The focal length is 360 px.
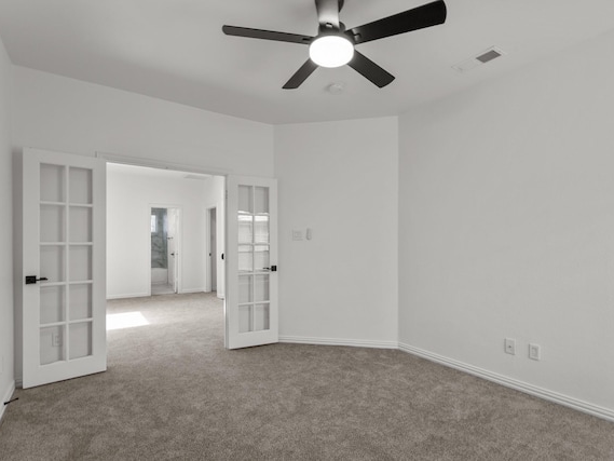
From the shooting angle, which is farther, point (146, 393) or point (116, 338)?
point (116, 338)

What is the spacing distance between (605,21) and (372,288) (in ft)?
9.83

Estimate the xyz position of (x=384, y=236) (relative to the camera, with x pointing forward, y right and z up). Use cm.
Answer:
(414, 89, -7)

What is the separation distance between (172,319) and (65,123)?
10.7 feet

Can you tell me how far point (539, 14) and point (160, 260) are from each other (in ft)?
34.5

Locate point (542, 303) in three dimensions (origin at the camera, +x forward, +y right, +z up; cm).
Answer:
(285, 187, -58)

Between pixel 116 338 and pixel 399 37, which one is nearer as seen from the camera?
pixel 399 37

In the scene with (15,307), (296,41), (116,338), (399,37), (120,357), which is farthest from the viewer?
(116,338)

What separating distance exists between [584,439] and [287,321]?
292cm

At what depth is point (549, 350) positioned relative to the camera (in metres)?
2.79

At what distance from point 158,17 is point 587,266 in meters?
3.44

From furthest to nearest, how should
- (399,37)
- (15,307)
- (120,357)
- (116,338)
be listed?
1. (116,338)
2. (120,357)
3. (15,307)
4. (399,37)

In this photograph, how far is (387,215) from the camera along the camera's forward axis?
4.14 m

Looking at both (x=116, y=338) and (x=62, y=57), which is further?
(x=116, y=338)

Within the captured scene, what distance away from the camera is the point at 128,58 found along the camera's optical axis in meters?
2.92

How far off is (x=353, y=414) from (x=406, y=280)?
1.82 meters

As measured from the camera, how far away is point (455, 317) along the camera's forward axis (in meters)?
3.50

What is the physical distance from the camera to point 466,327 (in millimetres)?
3397

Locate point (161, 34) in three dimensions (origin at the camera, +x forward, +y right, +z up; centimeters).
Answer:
(257, -102, 138)

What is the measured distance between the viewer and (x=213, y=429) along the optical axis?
2364 millimetres

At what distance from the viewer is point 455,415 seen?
2.54m

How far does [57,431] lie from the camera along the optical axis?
92.7 inches

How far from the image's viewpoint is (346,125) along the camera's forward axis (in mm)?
4254
